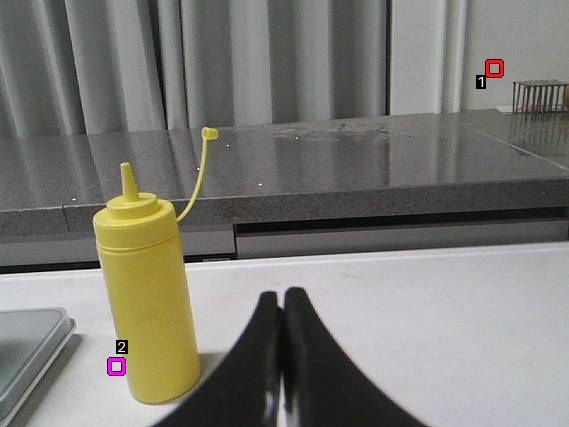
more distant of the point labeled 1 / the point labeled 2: point labeled 1
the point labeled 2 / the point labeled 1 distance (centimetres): 111
